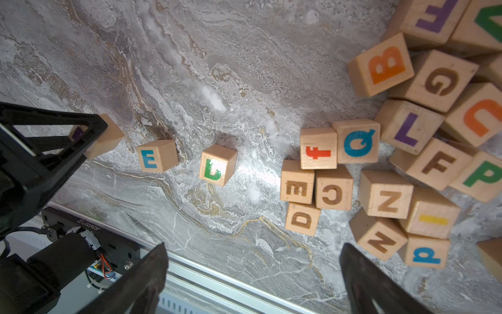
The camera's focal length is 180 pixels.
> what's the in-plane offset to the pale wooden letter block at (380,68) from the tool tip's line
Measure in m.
Centering the claw on the pale wooden letter block at (380,68) means moving it 0.090 metres right and 0.083 metres up.
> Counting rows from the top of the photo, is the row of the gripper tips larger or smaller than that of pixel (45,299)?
The row number is smaller for the gripper tips.
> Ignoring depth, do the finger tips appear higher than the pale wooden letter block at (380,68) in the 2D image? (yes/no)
No.
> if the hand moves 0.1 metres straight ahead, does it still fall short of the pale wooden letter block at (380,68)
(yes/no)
No
